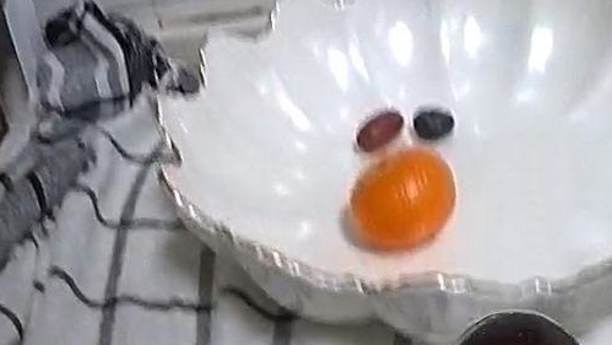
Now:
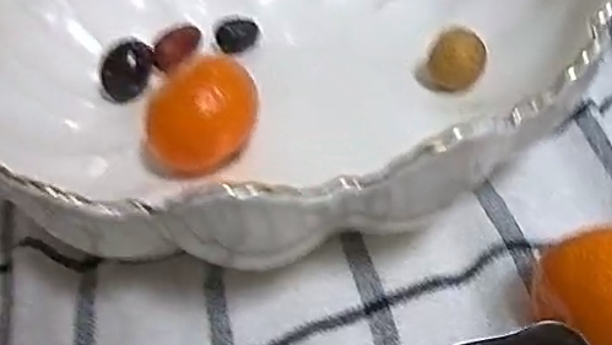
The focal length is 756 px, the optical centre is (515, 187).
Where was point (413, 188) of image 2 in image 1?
[595, 296]
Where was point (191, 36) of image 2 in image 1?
[394, 122]
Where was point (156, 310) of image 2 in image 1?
out of view
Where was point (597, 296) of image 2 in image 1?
out of view
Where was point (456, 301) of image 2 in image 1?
out of view
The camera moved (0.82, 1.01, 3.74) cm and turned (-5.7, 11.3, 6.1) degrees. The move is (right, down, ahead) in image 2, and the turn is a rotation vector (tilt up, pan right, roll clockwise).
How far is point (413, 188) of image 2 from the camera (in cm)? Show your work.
Same point in image 1: (595, 296)
Lens distortion: small
Without the rotation = (595, 296) rotated by (5.7, -11.3, -6.1) degrees = (453, 219)
Disparity in x = 453 - 413 = 40 px
Pixels from centre = 453 - 515 = -62 px
Depth = (focal length × move right - pixels from centre × move ahead) / disparity = (756 × 0.82 - (-62) × 3.74) / 40 = (619.92 - (-231.88)) / 40 = 851.8 / 40 = 21.3 cm
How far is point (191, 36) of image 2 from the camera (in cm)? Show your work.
Same point in image 1: (394, 122)
Lens distortion: too large to triangulate
Estimated depth ≈ 33.5 cm
